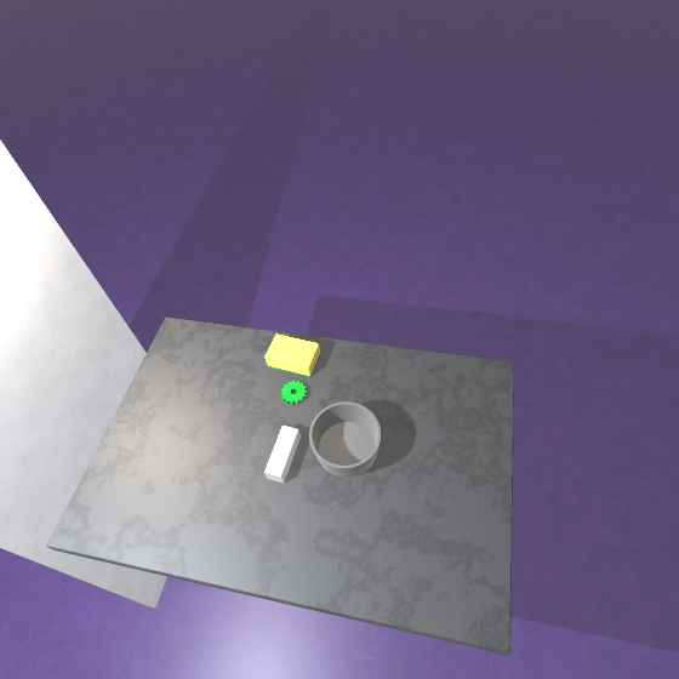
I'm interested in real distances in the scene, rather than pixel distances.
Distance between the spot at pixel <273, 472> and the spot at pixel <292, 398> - 16.4 cm
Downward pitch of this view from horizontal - 54°
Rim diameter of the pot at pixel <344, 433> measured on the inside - 11.9 cm
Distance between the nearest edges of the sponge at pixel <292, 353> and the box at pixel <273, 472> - 13.0 cm
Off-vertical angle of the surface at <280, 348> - 90°
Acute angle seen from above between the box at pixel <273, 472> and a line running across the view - 74°
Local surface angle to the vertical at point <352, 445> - 90°
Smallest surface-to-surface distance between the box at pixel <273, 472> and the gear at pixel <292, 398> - 5.9 cm
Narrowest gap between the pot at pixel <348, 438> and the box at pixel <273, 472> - 3.1 cm
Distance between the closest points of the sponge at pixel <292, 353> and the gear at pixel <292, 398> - 1.9 cm
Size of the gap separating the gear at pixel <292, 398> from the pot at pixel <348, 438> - 7.4 cm
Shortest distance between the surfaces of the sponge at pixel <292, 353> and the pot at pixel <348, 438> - 11.3 cm
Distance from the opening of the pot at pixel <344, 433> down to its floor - 6.0 cm
